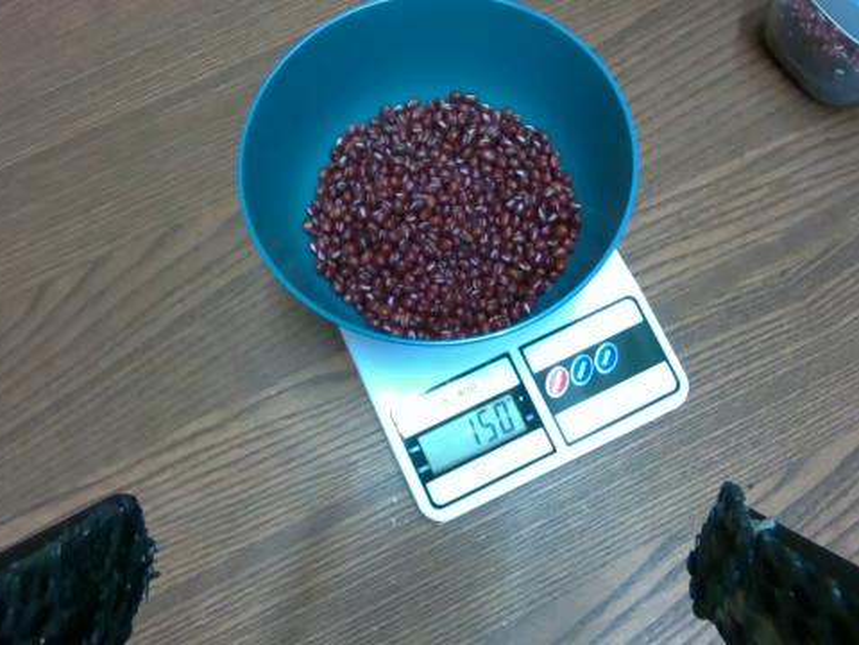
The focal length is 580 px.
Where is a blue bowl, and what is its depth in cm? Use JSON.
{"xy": [401, 51], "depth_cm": 28.7}
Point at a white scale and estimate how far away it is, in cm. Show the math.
Pixel: (500, 405)
Edges: (384, 431), (649, 310)
Span in the image = sqrt((649 - 384)^2 + (431 - 310)^2) = 291 px
Actual span ≈ 15.2 cm
Depth = focal length * actual span / span in the image = 580 * 15.2 / 291 = 30.3 cm
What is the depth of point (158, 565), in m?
0.296
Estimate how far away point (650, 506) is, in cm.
29.7
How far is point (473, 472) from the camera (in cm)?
28.9
